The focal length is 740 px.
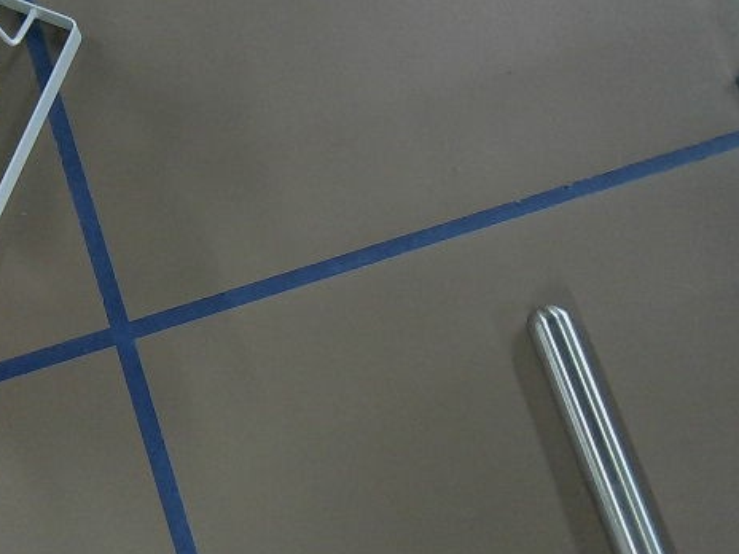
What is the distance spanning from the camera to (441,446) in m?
0.403

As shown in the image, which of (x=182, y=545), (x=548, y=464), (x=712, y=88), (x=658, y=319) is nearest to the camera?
(x=182, y=545)

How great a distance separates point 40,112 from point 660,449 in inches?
15.44

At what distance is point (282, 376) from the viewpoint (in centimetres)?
39.8

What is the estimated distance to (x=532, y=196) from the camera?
440 millimetres

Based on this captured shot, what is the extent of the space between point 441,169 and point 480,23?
3.89 inches

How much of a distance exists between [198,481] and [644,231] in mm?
292

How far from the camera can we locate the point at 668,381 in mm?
430

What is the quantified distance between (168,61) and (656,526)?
37.8cm

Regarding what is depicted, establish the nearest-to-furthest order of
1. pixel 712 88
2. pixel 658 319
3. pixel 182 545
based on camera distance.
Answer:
1. pixel 182 545
2. pixel 658 319
3. pixel 712 88

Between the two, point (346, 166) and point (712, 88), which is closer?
point (346, 166)

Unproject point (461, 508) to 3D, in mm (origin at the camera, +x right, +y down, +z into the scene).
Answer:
(49, 124, 398)

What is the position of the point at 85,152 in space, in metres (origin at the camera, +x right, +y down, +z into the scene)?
(-0.158, -0.070, 0.406)

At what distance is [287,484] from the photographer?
387 millimetres

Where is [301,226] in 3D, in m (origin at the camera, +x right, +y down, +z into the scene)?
(-0.038, -0.028, 0.416)

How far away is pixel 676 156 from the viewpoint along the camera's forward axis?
18.07 inches

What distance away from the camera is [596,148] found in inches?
17.81

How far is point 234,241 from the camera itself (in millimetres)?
408

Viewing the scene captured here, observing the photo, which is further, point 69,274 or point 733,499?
point 733,499

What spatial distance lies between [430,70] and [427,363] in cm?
17.5

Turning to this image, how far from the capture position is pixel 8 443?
1.214 feet

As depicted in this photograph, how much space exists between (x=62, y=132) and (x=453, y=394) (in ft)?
0.855

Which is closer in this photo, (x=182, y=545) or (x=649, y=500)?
(x=182, y=545)
